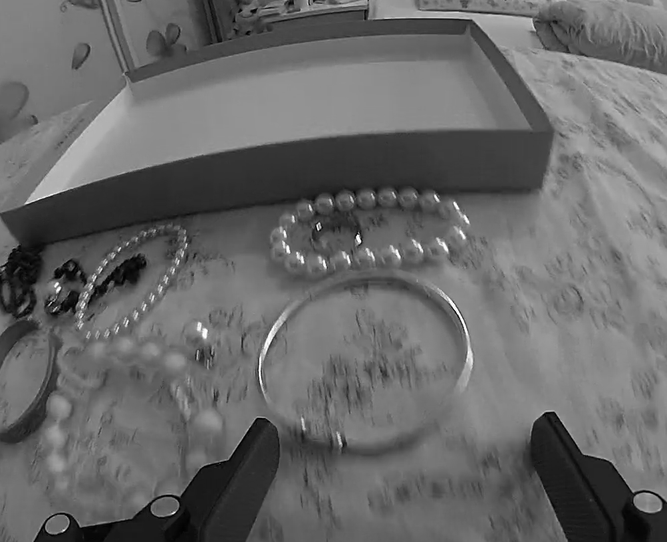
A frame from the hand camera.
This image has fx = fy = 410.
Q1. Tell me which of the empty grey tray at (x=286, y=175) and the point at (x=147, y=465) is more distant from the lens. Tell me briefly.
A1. The more distant is the empty grey tray at (x=286, y=175).

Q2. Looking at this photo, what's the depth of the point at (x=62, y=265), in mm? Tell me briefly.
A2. I'd say 191 mm.

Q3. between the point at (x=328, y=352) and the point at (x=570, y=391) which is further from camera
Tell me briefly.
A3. The point at (x=328, y=352) is the more distant one.

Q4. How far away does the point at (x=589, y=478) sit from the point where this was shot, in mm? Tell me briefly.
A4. 66 mm or so.

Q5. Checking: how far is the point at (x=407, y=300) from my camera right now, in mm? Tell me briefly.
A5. Maybe 147 mm.

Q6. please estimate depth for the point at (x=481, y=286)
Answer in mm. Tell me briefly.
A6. The depth is 145 mm.

